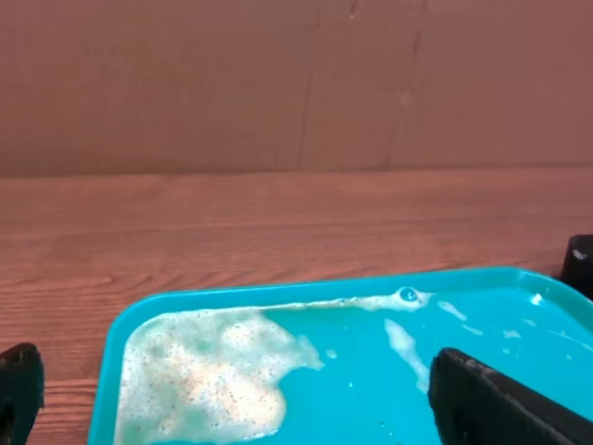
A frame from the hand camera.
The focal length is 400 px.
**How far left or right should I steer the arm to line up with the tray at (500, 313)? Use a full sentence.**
Seen from the wrist camera, the tray at (500, 313) is offset from the fingertips by 23.3 cm right.

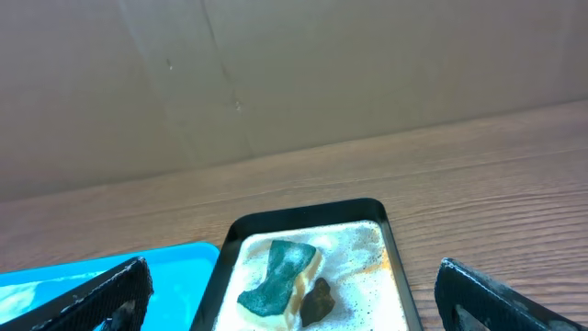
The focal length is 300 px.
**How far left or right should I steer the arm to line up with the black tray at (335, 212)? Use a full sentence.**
Seen from the wrist camera, the black tray at (335, 212) is offset from the fingertips by 5.3 cm right.

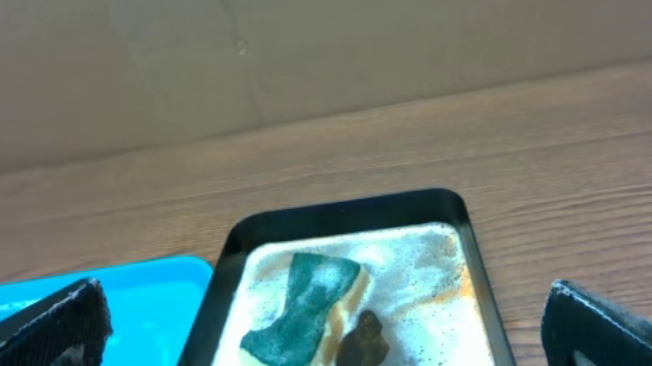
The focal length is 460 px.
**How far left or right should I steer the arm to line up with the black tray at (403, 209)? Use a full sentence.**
Seen from the wrist camera, the black tray at (403, 209) is offset from the fingertips by 6.3 cm right.

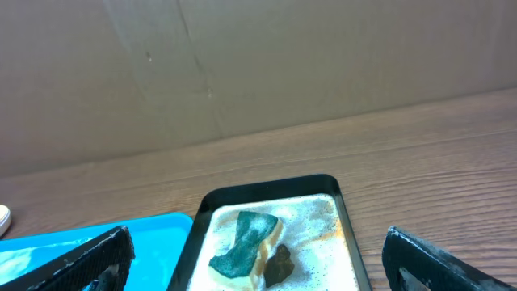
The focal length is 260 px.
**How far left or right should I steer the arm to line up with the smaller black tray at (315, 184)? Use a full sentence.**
Seen from the wrist camera, the smaller black tray at (315, 184) is offset from the fingertips by 8.1 cm right.

